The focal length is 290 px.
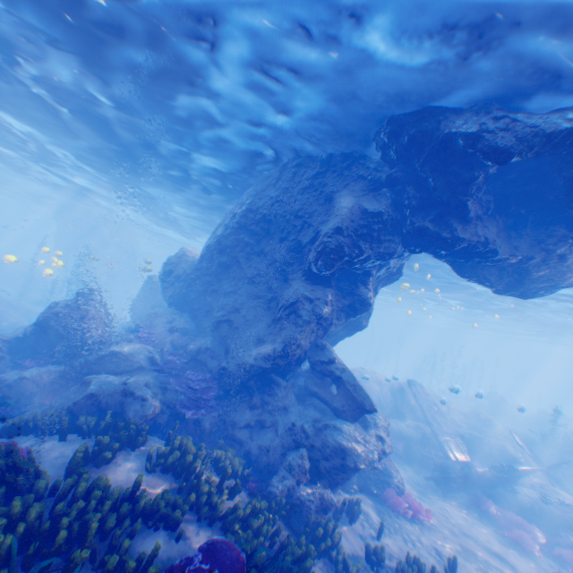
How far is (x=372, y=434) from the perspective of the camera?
431 inches

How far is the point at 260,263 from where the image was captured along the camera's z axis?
1342cm

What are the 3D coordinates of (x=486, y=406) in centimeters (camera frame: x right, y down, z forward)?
(2462, 1471, 3525)

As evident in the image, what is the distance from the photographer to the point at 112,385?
368 inches

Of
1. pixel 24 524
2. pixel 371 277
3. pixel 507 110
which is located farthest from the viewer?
pixel 371 277

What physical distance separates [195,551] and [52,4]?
1398 centimetres

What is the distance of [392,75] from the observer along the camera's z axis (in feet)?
23.4

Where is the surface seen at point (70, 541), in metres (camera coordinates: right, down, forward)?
(-3.58, 4.21, 4.74)

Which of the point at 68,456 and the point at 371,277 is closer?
the point at 68,456

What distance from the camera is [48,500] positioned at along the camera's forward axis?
5500 millimetres

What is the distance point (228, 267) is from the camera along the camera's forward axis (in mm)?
14352

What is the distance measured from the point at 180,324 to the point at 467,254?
1355cm

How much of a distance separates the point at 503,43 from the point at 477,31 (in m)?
0.60

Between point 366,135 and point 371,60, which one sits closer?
point 371,60

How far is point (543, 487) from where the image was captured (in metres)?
16.0

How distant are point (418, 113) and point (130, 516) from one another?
11918 millimetres

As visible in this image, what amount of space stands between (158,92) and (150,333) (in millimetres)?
10071

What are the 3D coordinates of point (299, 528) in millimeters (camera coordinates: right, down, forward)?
(363, 6769, 8008)

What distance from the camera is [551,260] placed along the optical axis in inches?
373

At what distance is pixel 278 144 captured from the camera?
1147 cm

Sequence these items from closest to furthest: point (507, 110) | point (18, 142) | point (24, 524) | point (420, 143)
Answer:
point (24, 524) → point (507, 110) → point (420, 143) → point (18, 142)

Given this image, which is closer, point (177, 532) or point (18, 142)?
point (177, 532)

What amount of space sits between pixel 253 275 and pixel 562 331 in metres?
41.0
